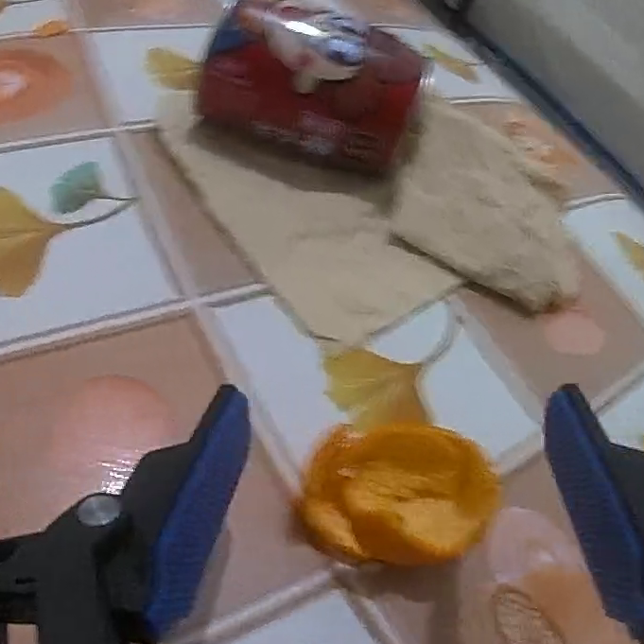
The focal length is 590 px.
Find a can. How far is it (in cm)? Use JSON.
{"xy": [315, 94], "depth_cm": 23.1}
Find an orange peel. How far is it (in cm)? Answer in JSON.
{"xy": [400, 496], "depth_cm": 15.0}
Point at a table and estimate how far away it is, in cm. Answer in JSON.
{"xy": [12, 283], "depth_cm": 16.8}
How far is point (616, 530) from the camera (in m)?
0.07
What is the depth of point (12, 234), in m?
0.18
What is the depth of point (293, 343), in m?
0.20
